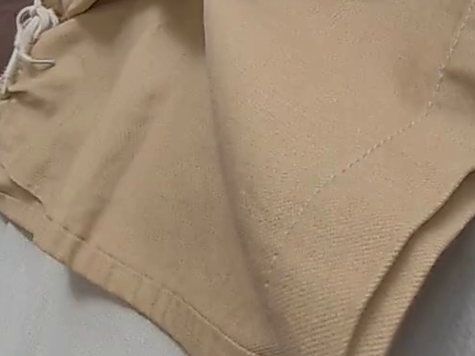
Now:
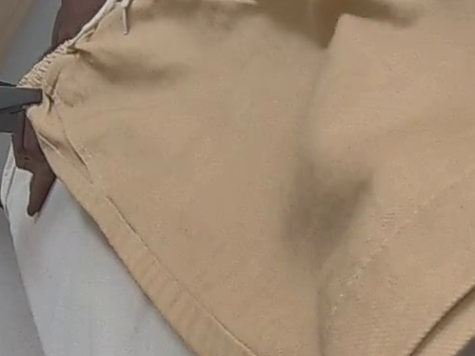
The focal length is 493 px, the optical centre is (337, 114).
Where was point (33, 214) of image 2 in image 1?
out of view
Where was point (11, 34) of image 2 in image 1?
out of view
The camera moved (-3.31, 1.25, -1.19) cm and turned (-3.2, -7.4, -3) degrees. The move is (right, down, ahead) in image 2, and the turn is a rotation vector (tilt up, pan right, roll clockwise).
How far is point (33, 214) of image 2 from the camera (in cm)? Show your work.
Match in image 1: out of view, so can't triangulate
Estimated depth ≈ 51.0 cm
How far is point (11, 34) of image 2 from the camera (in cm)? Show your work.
Match in image 1: out of view, so can't triangulate
Estimated depth ≈ 88.7 cm
